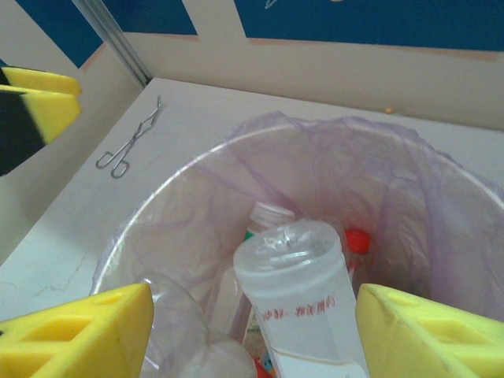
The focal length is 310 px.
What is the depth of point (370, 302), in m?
0.084
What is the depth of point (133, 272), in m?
0.233
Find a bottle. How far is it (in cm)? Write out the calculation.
Location: (291, 272)
Opposite edges: (257, 318), (353, 293)
Apparent size = sqrt((353 - 257)**2 + (318 - 293)**2) = 99 px
True size ~ 6.0 cm
Distance = focal length * true size / apparent size = 310 * 6.0 / 99 = 18.8 cm
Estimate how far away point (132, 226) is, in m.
0.229
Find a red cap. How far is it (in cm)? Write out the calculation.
Location: (357, 238)
Opposite edges: (357, 229), (357, 253)
Apparent size = 253 - 229 = 24 px
True size ~ 2.5 cm
Distance = focal length * true size / apparent size = 310 * 2.5 / 24 = 32.3 cm
